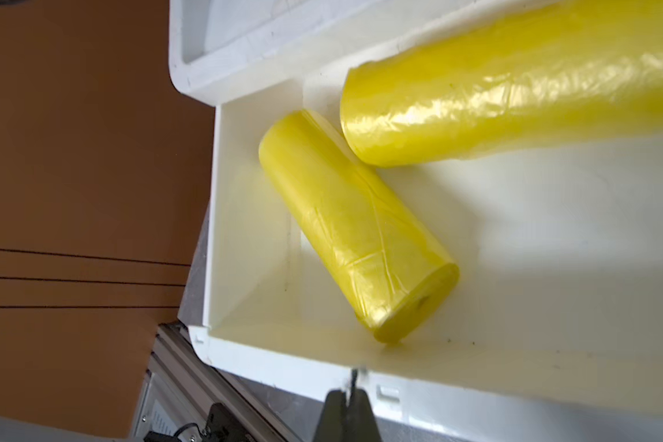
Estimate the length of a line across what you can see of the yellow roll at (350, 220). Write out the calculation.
Real size: about 4.6 cm
Edges: (315, 250), (390, 189)
Size in the image = sqrt((390 - 315)^2 + (250 - 189)^2) = 97 px
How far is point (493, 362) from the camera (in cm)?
14.6
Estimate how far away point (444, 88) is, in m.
0.157
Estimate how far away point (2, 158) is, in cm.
49.7
